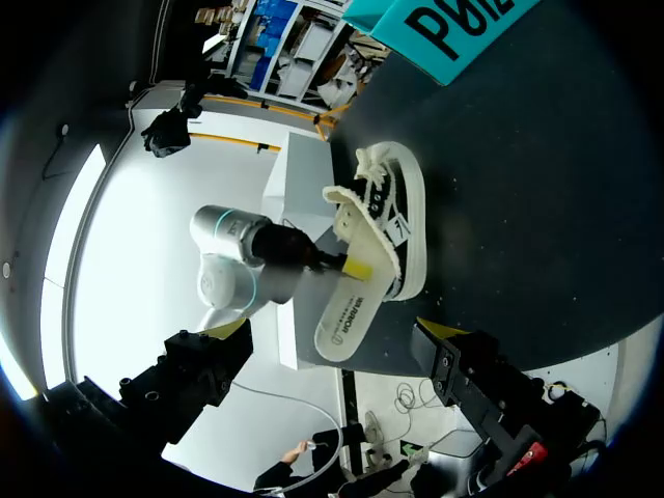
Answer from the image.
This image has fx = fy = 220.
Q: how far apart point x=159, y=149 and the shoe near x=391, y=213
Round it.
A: 168 centimetres.
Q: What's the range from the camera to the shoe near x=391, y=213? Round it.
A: 28 centimetres.
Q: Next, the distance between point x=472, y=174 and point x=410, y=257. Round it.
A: 14 centimetres.
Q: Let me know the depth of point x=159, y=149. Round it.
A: 108 centimetres.
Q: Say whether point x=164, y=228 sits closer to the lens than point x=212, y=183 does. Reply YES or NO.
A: YES.
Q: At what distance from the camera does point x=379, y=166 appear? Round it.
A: 31 centimetres.
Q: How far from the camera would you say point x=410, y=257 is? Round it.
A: 28 centimetres.
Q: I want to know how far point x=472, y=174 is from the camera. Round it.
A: 23 centimetres.
